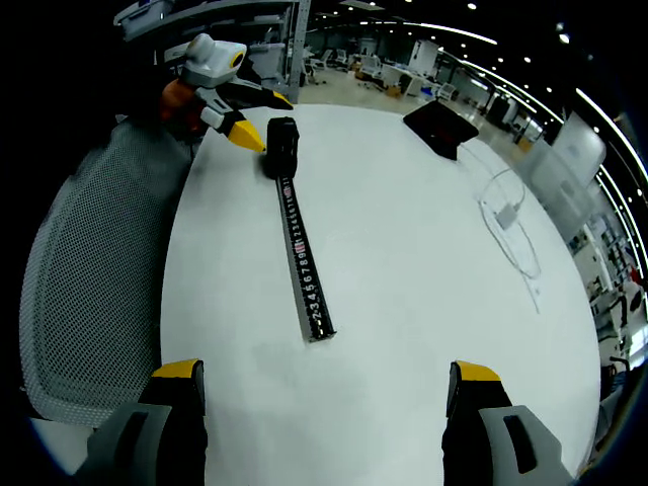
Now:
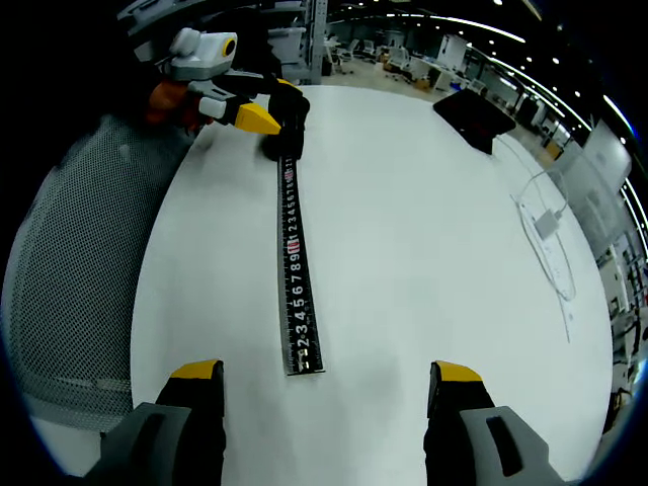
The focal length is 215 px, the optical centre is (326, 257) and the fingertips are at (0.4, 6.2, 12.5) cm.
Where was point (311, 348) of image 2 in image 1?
[323, 319]
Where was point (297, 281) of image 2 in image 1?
[306, 273]
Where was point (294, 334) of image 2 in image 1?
[309, 310]
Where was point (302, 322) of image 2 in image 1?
[314, 301]
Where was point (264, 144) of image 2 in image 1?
[262, 163]
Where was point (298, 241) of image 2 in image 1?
[303, 243]
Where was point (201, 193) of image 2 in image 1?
[208, 206]
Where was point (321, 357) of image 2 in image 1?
[332, 325]
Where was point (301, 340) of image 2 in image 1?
[315, 314]
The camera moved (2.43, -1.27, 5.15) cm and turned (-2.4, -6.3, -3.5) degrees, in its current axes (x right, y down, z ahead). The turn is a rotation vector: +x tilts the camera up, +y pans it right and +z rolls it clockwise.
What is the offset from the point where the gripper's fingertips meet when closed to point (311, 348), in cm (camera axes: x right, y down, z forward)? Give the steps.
In image 1: (323, 319)
Lens distortion: too large to triangulate
Depth ≈ 13.4 cm
Right of the camera ≈ -1.0 cm
Down from the camera ≈ 6.1 cm
From the fingertips = (right, down, depth) - fingertips = (-1.0, 6.1, 13.4) - (0.4, 6.2, 12.5) = (-1.4, -0.1, 0.9) cm
If I closed now, would that point be between the fingertips? maybe
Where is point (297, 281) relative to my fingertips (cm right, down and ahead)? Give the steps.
In image 1: (306, 273)
Lens distortion: small
Without the rotation = (306, 273) rotated by (2.4, 6.3, 3.5) degrees = (329, 263)
Parallax in x = 329 - 297 = 32 px
Pixels from centre = 329 - 326 = 3 px
Depth = (focal length * move right - pixels from centre * move ahead) / parallax = (215 * 2.43 - 3 * 5.15) / 32 = (522.45 - 15.45) / 32 = 507 / 32 = 15.8 cm
Right of the camera ≈ -2.2 cm
Down from the camera ≈ 1.9 cm
From the fingertips = (right, down, depth) - fingertips = (-2.2, 1.9, 15.8) - (0.4, 6.2, 12.5) = (-2.6, -4.3, 3.3) cm
If I closed now, would that point be between the fingertips? no
